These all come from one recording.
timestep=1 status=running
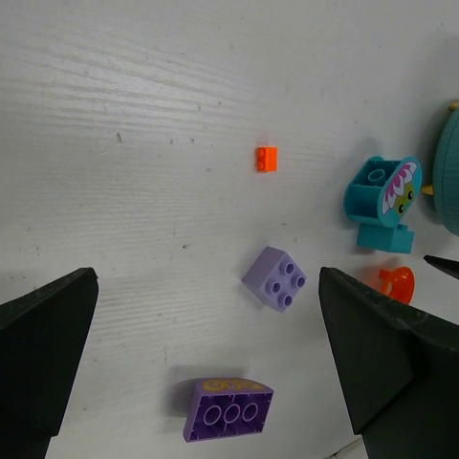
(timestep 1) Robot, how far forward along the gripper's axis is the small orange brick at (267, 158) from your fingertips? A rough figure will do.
109 mm
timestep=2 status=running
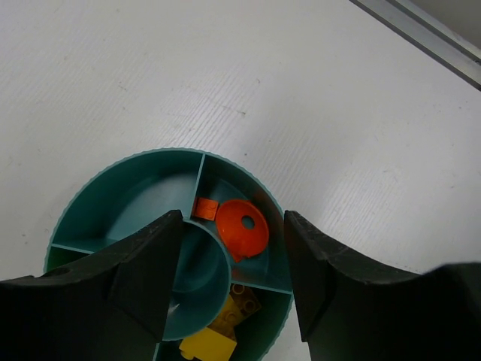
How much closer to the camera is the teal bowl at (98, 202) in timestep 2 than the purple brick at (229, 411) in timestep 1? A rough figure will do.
51 mm
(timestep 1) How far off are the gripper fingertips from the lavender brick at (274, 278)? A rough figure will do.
107 mm
